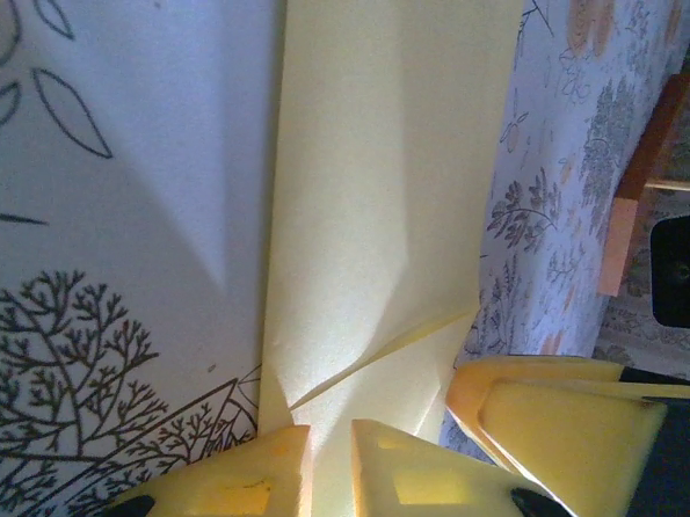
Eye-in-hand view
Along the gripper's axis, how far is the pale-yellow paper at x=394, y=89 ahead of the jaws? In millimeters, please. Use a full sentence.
The fingertips would draw even with the pale-yellow paper at x=394, y=89 after a forward move of 30 millimeters.
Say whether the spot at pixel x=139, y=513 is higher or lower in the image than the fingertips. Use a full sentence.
The spot at pixel x=139, y=513 is lower in the image.
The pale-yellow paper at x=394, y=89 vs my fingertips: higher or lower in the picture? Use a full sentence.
In the picture, the pale-yellow paper at x=394, y=89 appears higher than the fingertips.
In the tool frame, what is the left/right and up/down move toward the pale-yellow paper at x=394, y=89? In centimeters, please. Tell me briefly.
It's 1.3 centimeters to the right and 6.6 centimeters up.
